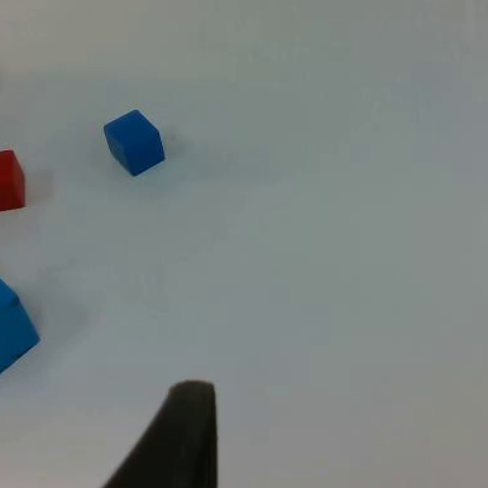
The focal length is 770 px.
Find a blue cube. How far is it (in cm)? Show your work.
Position in the image: (135, 143)
Edges: (120, 116), (149, 167)
Apparent size = sqrt((149 - 120)^2 + (167 - 116)^2) = 59 px
True size ≈ 4.0 cm
Depth = focal length * true size / apparent size = 770 * 4.0 / 59 = 52.2 cm
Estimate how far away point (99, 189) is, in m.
0.54
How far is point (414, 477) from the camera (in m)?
0.39
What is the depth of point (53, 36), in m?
0.65
